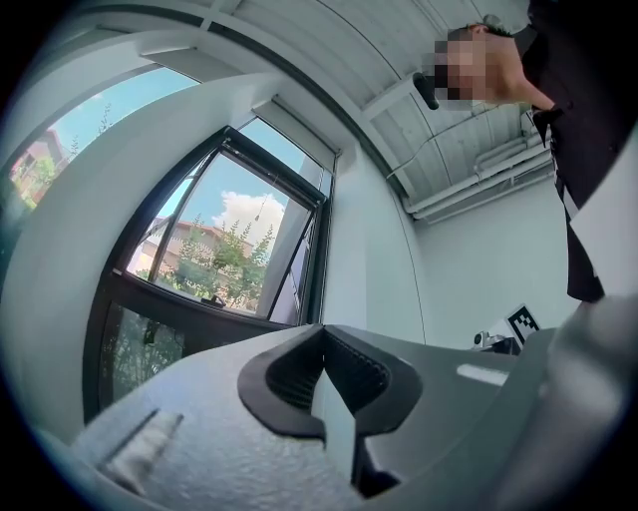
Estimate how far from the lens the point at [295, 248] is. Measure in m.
0.907 m
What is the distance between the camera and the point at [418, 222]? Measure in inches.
76.9 in
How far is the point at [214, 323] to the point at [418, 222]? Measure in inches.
96.6 in
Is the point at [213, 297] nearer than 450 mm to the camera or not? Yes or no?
No
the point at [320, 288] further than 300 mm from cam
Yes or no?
Yes
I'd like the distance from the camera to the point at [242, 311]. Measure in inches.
28.1 in
